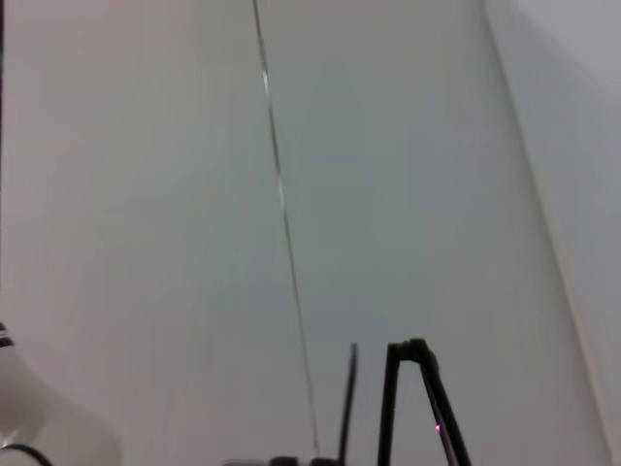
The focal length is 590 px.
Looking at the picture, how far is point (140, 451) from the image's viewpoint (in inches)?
29.72

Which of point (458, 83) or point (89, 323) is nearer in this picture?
point (89, 323)

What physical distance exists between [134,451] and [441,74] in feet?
2.424

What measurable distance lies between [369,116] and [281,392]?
0.449 metres

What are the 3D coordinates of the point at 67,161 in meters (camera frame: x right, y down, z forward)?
(-0.360, -0.105, 0.854)

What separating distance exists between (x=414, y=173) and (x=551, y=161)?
0.214 m

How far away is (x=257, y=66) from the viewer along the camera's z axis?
94.5 cm

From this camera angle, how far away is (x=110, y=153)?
0.868 meters

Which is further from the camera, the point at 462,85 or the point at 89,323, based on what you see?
the point at 462,85

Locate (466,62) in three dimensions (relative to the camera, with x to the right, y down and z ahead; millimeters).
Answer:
(253, -292, 1004)

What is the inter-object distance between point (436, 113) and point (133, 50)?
49.0 cm

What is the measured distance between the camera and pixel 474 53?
1.012 meters

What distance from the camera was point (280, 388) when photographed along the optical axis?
2.609 feet

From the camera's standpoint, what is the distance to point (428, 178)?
3.036 feet

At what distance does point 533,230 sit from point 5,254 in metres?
0.771

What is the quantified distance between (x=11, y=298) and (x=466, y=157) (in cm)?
69.8

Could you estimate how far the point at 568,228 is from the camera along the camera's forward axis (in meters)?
0.891

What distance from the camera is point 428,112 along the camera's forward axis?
96.2cm

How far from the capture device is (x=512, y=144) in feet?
3.183

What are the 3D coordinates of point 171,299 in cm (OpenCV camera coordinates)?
(-20.2, 9.0, 81.6)
